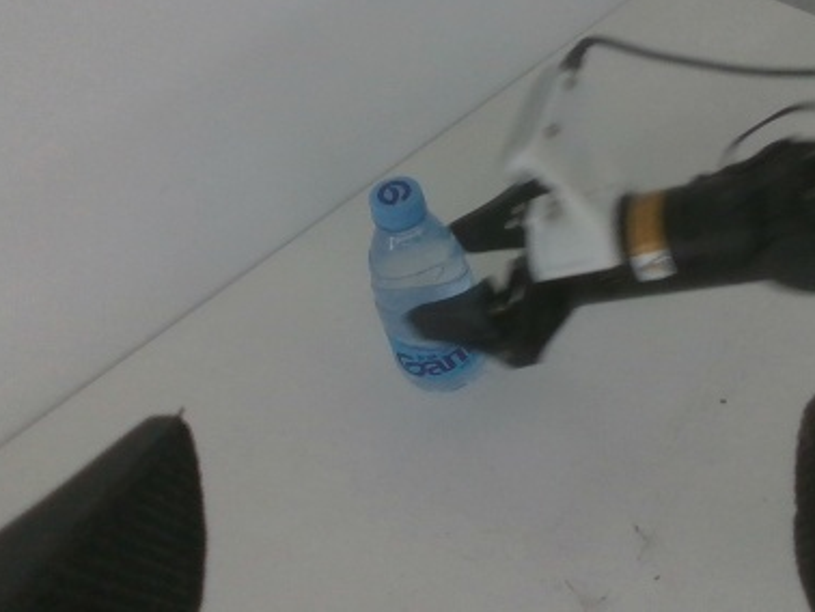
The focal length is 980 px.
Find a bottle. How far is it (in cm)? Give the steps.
Position in the image: (419, 270)
Opposite edges: (374, 289), (470, 277)
Span in pixels = √((470 - 374)² + (289 - 277)²) = 97 px
Physical span ≈ 5.8 cm
Depth = focal length × physical span / span in pixels = 980 × 5.8 / 97 = 58.6 cm
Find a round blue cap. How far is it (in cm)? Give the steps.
Position in the image: (395, 199)
Opposite edges: (371, 212), (422, 195)
Span in pixels = √((422 - 371)² + (212 - 195)²) = 54 px
Physical span ≈ 3.0 cm
Depth = focal length × physical span / span in pixels = 980 × 3.0 / 54 = 54.4 cm
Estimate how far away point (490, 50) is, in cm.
84.5
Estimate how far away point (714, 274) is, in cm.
47.8
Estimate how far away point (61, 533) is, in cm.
8.7
